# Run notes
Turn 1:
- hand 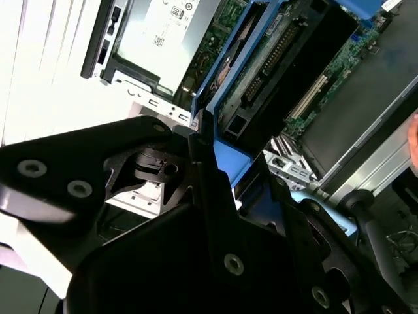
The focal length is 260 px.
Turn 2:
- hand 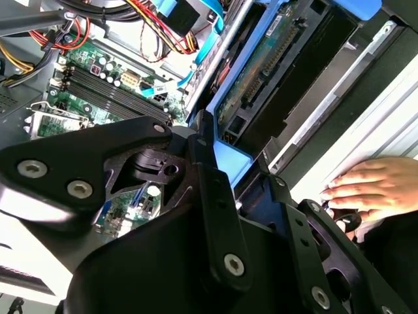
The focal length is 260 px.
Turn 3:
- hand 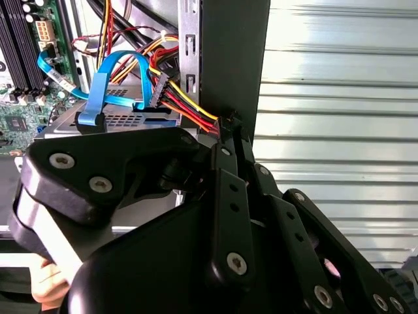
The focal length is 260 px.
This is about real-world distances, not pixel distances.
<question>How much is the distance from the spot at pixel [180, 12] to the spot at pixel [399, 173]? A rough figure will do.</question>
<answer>43 cm</answer>
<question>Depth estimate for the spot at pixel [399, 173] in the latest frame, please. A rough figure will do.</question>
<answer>41 cm</answer>
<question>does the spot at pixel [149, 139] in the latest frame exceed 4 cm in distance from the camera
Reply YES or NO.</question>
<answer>YES</answer>
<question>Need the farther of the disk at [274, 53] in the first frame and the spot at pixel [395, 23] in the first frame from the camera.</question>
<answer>The spot at pixel [395, 23] in the first frame</answer>
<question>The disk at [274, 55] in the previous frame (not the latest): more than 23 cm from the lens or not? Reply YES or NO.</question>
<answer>NO</answer>
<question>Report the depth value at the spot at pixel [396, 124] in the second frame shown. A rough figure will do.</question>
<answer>38 cm</answer>
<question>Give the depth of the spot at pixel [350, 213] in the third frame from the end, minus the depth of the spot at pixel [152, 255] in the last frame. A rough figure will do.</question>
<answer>54 cm</answer>
